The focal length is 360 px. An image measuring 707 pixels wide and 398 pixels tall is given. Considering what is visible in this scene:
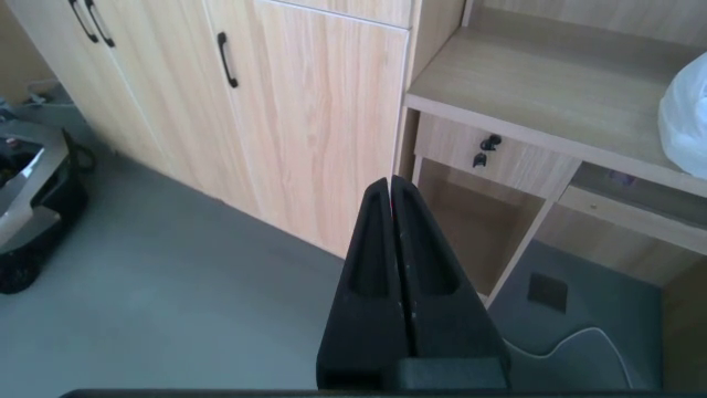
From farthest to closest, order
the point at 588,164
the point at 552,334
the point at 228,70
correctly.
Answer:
the point at 552,334
the point at 228,70
the point at 588,164

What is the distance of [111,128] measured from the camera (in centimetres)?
117.4

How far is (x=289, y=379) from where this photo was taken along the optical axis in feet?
2.93

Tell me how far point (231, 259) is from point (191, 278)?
4.74 inches

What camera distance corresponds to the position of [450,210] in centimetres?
115.3

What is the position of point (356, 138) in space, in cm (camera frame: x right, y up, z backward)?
(1.0, 13.7, -75.7)

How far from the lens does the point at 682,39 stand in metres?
0.77

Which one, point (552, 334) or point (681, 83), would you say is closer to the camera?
point (681, 83)

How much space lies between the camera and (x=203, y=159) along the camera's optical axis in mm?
1050

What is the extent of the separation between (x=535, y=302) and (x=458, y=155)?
2.121 ft

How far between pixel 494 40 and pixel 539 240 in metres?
0.72

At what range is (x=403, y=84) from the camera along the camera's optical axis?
0.64 meters

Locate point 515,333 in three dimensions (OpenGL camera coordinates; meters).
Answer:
(0.467, -0.366, -1.026)

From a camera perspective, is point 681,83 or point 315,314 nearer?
point 681,83

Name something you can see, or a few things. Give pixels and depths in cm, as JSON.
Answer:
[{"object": "bag", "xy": [686, 112], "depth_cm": 51.9}]

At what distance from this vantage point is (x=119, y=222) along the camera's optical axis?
115.5cm

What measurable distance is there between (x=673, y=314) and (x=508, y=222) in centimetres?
50.0

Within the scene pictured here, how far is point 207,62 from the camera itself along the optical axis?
784mm
